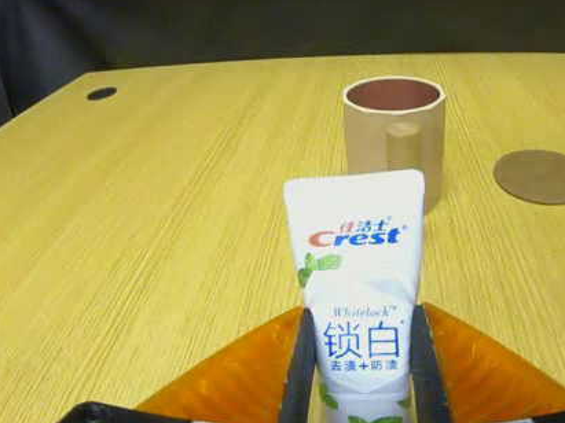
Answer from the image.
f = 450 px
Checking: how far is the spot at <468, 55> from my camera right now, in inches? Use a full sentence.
Relative to the camera, the spot at <468, 55> sits at a depth of 24.7 in.

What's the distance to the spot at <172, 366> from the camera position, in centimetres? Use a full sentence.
The distance between the lens and the spot at <172, 366> is 24.7 cm.

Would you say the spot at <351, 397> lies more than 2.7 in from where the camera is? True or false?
True.

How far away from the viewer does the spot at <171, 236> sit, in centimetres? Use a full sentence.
From the lens, the spot at <171, 236> is about 34.9 cm away.

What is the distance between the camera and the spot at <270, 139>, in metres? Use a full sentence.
Measured from the camera, the spot at <270, 139> is 0.466 m away.

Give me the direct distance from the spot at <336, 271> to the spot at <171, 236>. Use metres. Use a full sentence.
The distance separating the spot at <336, 271> and the spot at <171, 236> is roughly 0.239 m.

